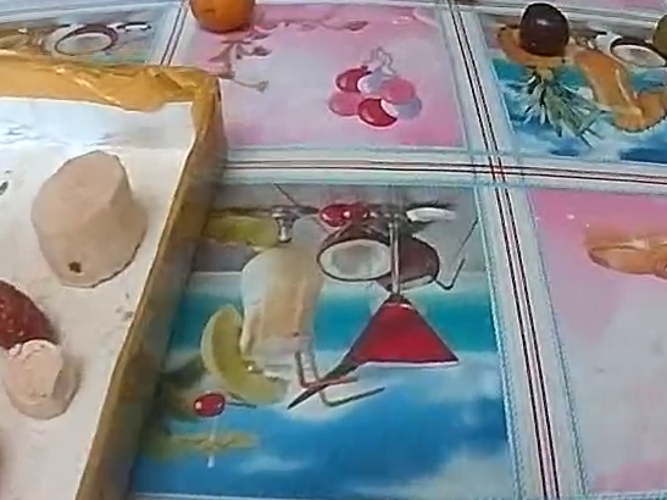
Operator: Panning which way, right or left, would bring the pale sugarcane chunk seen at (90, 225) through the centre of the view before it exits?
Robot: Left.
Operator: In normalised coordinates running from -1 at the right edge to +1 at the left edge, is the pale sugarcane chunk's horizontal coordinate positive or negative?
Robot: Positive.
